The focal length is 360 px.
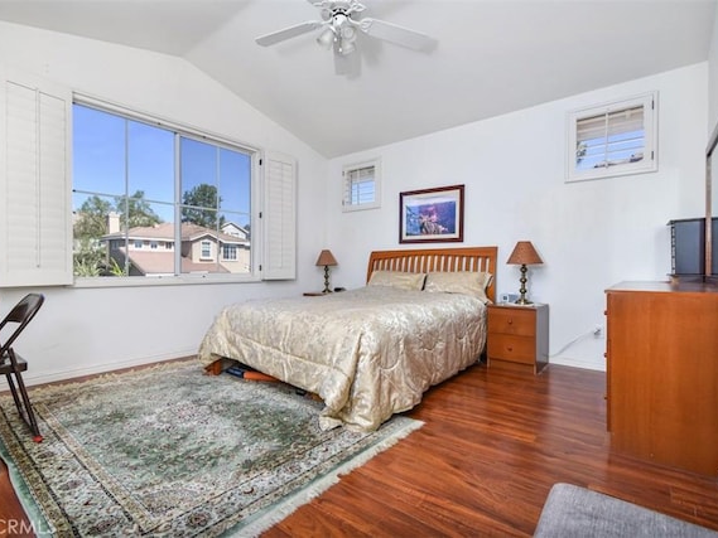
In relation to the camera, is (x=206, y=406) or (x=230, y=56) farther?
(x=230, y=56)

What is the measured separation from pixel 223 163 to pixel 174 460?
11.3 ft

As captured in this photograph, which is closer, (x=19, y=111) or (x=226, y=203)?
(x=19, y=111)

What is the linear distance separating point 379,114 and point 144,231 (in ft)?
9.38

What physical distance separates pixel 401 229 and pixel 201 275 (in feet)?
8.13

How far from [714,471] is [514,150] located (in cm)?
311

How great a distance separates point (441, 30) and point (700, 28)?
1.83 m

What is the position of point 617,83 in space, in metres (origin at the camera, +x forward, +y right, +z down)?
(3.32, 2.32, -1.67)

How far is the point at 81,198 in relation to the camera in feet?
10.5

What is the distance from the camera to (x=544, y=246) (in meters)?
3.70

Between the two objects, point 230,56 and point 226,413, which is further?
point 230,56

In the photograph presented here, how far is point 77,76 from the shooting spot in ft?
10.1

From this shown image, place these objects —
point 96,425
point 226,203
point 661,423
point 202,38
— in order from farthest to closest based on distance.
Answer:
point 226,203 > point 202,38 > point 96,425 > point 661,423

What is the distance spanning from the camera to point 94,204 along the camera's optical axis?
3288 mm

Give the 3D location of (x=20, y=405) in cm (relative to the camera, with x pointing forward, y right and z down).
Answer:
(221, -209, 84)

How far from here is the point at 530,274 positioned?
3.80 meters

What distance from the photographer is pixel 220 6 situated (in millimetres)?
3074

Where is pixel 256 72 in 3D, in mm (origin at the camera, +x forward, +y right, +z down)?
(3873, -1096, -2106)

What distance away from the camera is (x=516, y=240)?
152 inches

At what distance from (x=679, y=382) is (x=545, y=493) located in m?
0.84

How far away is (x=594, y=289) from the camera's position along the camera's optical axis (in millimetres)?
3413

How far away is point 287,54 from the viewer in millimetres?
3548

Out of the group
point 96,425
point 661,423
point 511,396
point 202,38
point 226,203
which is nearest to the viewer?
point 661,423
